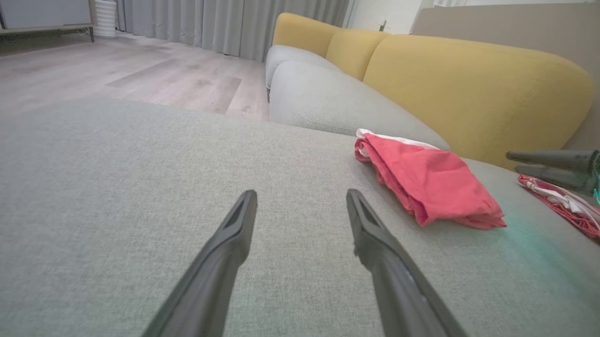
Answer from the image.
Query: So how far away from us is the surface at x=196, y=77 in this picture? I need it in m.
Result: ~1.89 m.
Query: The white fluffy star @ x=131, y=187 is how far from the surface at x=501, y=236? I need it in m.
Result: I can't answer that: there isn't a white fluffy star in the photo.
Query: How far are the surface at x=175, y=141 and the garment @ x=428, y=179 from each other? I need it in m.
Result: ~0.31 m.
